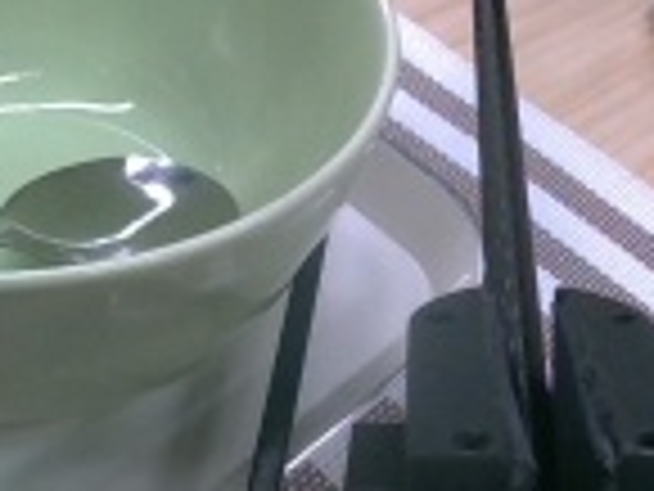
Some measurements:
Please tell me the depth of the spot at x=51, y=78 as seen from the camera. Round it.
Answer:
22 cm, roughly.
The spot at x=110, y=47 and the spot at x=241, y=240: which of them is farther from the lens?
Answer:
Looks like the spot at x=110, y=47.
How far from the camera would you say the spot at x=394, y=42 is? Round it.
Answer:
It's roughly 16 cm from the lens.
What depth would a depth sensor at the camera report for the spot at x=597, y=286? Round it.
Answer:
Close to 23 cm.
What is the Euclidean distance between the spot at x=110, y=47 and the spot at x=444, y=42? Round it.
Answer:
Around 11 cm, point to point.
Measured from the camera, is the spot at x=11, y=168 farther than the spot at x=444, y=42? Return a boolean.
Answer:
False
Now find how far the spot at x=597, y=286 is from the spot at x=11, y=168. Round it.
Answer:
roughly 13 cm
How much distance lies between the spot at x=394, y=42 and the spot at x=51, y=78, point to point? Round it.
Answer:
The distance is about 9 cm.
